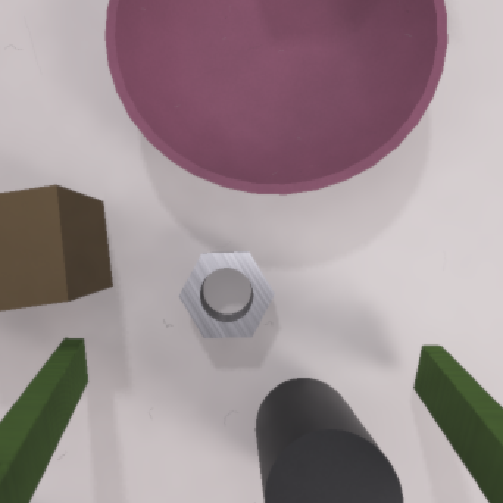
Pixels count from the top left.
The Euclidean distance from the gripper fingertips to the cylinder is 3.4 cm.
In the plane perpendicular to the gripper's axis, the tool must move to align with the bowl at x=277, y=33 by 1.0 cm right and 10.1 cm up.
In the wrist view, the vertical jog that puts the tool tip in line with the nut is 1.2 cm up.
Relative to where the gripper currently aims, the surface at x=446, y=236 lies 6.7 cm right and 3.3 cm up.
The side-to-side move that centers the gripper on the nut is 0.8 cm left.
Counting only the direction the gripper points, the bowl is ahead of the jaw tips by 4.8 cm.
